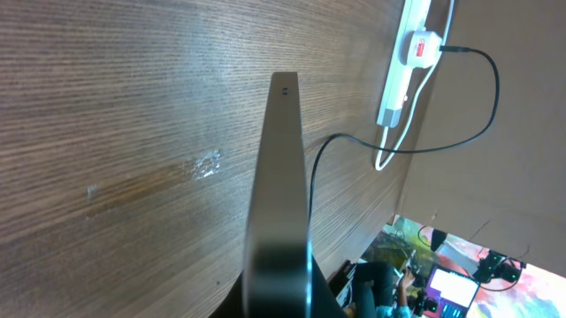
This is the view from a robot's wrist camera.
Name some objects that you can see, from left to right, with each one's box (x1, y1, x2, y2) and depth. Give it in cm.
- white power strip: [377, 0, 431, 127]; 39.6 cm
- white power adapter: [406, 30, 442, 68]; 39.8 cm
- laptop: [424, 265, 479, 318]; 211.3 cm

